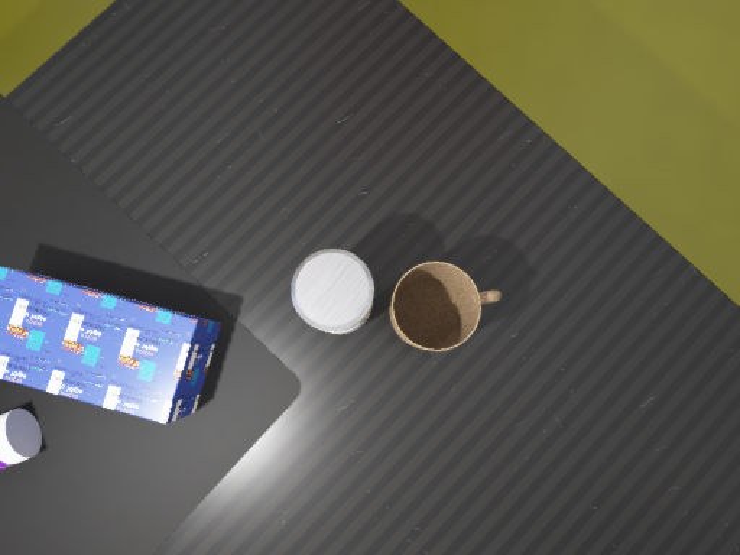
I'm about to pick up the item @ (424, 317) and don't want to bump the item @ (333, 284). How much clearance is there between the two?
About 1.6 centimeters
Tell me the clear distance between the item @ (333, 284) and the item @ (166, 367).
About 8.9 centimeters
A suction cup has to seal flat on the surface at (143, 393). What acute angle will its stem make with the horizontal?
About 90°
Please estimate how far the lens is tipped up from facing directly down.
About 8°
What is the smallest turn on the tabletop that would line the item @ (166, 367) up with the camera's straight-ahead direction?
About 77°
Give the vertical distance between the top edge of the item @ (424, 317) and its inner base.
About 9.1 centimeters
